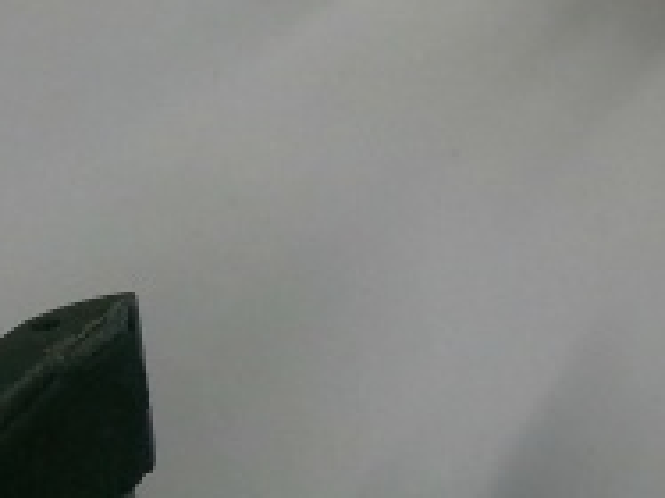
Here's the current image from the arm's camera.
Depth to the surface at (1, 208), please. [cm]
18.7 centimetres.

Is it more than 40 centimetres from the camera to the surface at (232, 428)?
nope

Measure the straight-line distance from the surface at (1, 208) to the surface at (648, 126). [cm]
It's about 17.2 centimetres.

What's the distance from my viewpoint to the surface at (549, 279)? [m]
That's 0.183 metres.

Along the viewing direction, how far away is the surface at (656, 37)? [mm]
245 millimetres, roughly.

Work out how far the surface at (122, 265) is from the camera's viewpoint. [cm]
18.0 centimetres, roughly.

